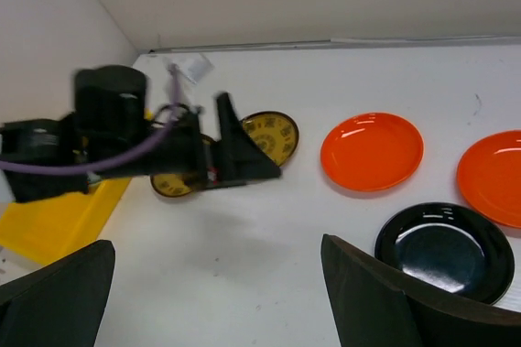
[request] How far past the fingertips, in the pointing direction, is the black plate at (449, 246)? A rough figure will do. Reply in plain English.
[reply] Along the gripper's pointing direction, the black plate at (449, 246) lies ahead of the fingertips by 16 cm.
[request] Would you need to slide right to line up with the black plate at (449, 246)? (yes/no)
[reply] Yes
